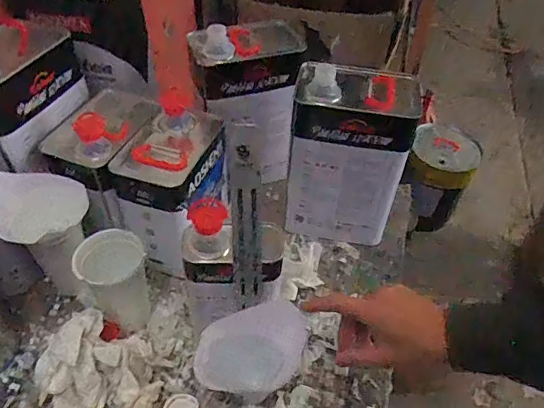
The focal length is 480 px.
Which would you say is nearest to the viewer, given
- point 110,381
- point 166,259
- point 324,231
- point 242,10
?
point 110,381

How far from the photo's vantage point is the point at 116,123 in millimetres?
699

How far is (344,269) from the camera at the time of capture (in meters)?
0.756

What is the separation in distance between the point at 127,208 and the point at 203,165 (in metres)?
0.118

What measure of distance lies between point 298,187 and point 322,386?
288 mm

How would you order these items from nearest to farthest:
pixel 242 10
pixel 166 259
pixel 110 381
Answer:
pixel 110 381 < pixel 166 259 < pixel 242 10

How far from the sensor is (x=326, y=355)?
64.4cm

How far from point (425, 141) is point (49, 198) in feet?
4.391

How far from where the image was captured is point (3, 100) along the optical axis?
1.991 ft

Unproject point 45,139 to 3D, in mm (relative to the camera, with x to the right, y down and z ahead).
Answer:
(-306, -87, 642)

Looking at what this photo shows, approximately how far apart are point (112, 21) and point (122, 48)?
4.2 cm

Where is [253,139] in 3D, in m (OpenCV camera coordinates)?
(-0.031, -0.110, 0.812)

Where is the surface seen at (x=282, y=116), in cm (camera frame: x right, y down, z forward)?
(1.7, -14.5, 78.6)

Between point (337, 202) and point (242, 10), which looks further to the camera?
point (242, 10)

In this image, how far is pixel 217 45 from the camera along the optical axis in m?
0.694

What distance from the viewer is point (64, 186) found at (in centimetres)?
65.2

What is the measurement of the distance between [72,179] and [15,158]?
7.5 cm

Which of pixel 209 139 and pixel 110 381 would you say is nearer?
pixel 110 381

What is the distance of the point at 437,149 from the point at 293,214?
1.107 m

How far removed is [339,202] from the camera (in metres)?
0.741

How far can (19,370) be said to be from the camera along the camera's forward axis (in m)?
0.628

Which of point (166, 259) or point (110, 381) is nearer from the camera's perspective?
point (110, 381)

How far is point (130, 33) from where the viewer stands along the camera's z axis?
29.29 inches
